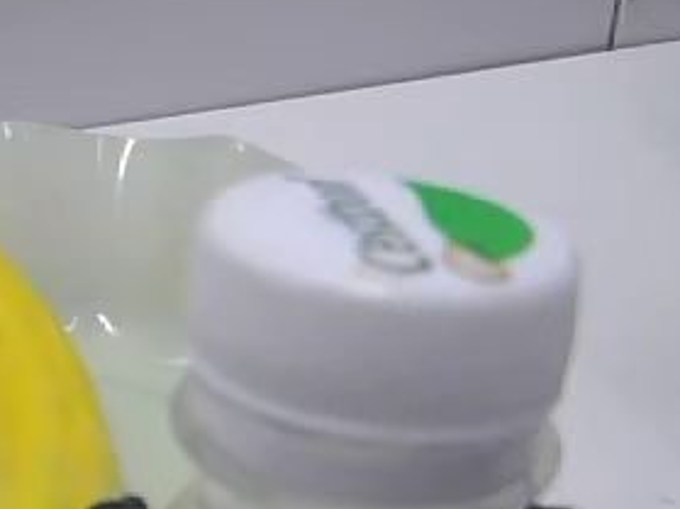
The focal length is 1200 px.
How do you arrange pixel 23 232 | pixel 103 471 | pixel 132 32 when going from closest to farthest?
1. pixel 103 471
2. pixel 23 232
3. pixel 132 32

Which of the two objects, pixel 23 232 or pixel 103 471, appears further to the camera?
pixel 23 232

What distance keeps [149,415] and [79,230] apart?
6.4 cm

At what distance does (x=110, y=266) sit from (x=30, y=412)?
9.8 centimetres

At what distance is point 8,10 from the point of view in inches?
18.27

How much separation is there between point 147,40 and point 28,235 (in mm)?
162

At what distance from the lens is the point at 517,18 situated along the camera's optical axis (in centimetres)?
56.8

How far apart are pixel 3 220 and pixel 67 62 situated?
0.15 meters

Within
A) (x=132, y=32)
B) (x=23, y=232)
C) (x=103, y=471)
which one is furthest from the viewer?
(x=132, y=32)

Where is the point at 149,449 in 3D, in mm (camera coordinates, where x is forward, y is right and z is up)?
(322, -52, -53)

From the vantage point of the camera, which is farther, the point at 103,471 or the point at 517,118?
the point at 517,118

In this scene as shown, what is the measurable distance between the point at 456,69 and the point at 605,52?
0.07 meters

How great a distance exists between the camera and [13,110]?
1.591ft

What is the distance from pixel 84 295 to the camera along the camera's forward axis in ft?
1.19

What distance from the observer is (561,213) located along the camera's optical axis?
1.465 ft

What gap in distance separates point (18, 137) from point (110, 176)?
0.100 feet

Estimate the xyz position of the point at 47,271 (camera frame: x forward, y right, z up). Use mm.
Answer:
(357, -88, -5)

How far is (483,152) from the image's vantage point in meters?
0.49

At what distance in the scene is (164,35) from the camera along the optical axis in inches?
19.54

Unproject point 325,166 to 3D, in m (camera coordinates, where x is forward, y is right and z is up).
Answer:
(0.470, -0.006, 0.034)

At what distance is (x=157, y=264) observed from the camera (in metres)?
0.36

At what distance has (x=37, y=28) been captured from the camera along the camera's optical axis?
1.550 feet
